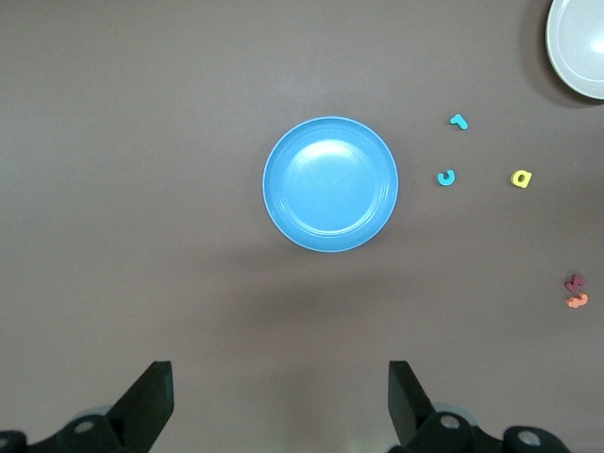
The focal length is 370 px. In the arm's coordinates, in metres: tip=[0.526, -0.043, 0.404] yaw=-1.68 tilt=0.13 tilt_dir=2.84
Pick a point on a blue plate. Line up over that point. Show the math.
Blue plate: at (330, 185)
Going straight down, the gripper lands at: (304, 214)
Error right in the image ≈ 0.040 m
Error up in the image ≈ 0.043 m
Image right, in the arm's axes = (cos(yaw), sin(yaw)) = (cos(-1.68), sin(-1.68)) = (-0.109, -0.994)
Image up, in the arm's axes = (-sin(yaw), cos(yaw)) = (0.994, -0.109)
Move = error right * image right + error up * image up = 0.040 * (-0.109, -0.994) + 0.043 * (0.994, -0.109) = (0.038, -0.044) m
Target = tip + move = (0.526, -0.043) + (0.038, -0.044) = (0.564, -0.087) m
Length of the move = sqrt(0.038^2 + (-0.044)^2) = 0.058 m
Lined up already (within 0.02 m)? 0.058 >= 0.02, so no
